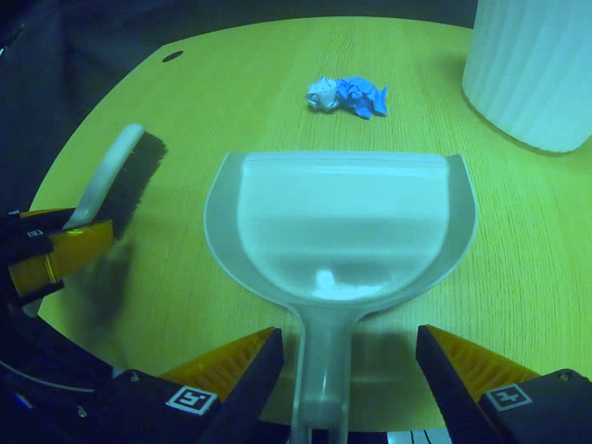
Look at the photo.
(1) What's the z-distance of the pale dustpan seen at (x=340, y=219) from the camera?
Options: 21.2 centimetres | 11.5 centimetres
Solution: 21.2 centimetres
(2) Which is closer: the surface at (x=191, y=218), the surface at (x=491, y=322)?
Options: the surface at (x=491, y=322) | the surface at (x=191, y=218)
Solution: the surface at (x=491, y=322)
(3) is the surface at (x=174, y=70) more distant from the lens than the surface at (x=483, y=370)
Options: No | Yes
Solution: Yes
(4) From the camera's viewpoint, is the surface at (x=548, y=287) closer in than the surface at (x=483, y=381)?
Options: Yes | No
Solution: No
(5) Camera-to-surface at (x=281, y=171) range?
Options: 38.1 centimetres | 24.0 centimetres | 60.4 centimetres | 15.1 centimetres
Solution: 24.0 centimetres
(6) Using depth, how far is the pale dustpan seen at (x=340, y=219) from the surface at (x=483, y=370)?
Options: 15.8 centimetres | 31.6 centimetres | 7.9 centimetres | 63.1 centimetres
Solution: 15.8 centimetres
